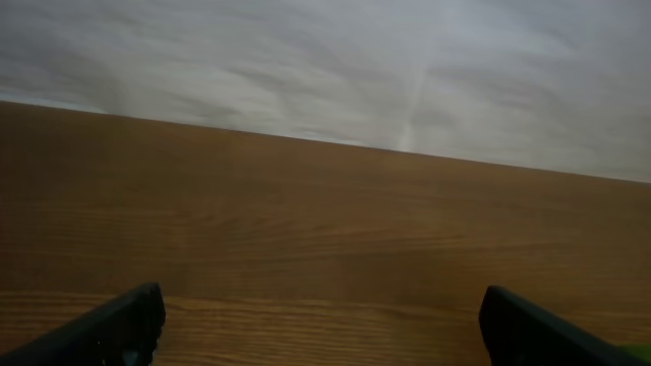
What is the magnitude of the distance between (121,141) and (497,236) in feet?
1.876

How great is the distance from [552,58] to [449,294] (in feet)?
1.520

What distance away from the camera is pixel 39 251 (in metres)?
0.306

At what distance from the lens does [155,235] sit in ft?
1.149

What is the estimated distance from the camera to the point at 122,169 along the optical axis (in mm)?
441

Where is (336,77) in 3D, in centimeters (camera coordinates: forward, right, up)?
(54.6, 2.7, 17.6)

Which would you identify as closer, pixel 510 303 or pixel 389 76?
pixel 510 303

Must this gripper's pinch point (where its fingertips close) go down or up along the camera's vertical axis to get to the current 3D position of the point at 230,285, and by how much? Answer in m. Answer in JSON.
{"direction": "down", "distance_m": 0.061}

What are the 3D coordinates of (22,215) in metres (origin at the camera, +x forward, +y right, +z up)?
(0.341, -0.310, -0.033)

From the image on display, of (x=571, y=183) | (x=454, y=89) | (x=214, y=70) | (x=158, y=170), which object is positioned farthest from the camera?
(x=571, y=183)

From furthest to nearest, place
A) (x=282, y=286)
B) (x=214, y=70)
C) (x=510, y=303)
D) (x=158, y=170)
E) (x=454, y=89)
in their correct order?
(x=454, y=89) → (x=214, y=70) → (x=158, y=170) → (x=282, y=286) → (x=510, y=303)

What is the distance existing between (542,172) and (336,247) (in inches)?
22.57

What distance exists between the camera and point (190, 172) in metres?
0.465

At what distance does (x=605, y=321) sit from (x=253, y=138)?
0.544 meters

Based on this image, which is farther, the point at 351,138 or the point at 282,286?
the point at 351,138

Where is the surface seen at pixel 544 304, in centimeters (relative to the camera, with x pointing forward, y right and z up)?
(36.3, 25.0, -13.5)

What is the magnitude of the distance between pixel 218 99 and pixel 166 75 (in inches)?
3.24

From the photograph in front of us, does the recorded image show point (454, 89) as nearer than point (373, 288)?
No

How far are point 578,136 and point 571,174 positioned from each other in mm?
96

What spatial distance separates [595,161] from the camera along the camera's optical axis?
2.328 feet

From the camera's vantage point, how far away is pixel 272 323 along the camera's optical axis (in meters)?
0.284

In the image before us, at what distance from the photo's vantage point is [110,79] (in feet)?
1.629

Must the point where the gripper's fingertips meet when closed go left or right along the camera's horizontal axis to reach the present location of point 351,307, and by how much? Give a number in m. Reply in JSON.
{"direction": "right", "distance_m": 0.030}

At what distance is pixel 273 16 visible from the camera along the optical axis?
18.52 inches

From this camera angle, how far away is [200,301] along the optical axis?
0.291 meters

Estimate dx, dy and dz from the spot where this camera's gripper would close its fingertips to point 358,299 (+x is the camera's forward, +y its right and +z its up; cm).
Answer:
(22.7, 3.8, -7.8)

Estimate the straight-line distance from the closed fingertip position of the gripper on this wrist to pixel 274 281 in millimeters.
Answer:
242
